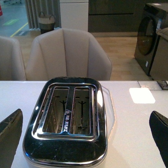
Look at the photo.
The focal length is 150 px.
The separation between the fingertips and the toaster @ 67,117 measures 209 millimeters.
